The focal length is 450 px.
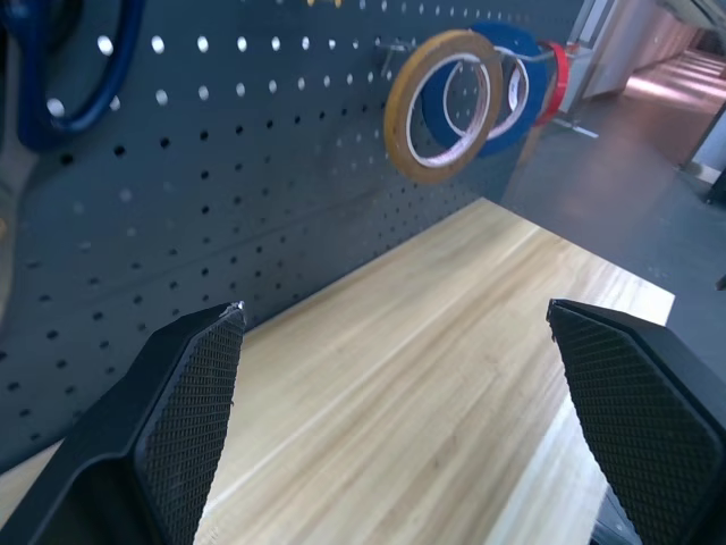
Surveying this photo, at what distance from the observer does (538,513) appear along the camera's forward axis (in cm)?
29.9

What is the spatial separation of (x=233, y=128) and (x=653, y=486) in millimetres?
252

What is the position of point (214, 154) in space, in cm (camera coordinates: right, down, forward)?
(-8.5, -7.0, 25.7)

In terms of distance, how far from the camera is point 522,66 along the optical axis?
37.3 centimetres

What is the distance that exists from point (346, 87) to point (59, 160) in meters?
0.188

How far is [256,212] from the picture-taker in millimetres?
313

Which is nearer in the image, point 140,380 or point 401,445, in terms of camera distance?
point 140,380

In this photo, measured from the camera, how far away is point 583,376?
0.296 feet

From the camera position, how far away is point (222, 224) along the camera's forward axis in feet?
0.962

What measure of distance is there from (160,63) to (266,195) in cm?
11.7

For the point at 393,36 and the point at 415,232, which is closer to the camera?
the point at 393,36

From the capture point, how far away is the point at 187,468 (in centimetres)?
7.1

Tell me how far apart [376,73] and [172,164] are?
16.6cm

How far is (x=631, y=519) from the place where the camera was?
73 millimetres

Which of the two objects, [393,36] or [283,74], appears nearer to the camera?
[283,74]

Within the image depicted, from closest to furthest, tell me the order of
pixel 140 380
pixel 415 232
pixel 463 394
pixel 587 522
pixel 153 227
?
pixel 140 380 → pixel 153 227 → pixel 587 522 → pixel 463 394 → pixel 415 232

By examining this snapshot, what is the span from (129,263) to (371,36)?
214 mm

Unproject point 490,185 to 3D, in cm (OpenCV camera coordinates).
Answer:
(19.2, -13.8, 67.4)

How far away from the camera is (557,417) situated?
0.367m

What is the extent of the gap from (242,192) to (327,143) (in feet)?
0.256

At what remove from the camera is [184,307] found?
306mm

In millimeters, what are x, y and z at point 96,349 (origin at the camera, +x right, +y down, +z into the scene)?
(-162, 44, 272)

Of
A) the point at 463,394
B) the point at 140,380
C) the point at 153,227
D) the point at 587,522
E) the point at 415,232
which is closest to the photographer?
the point at 140,380
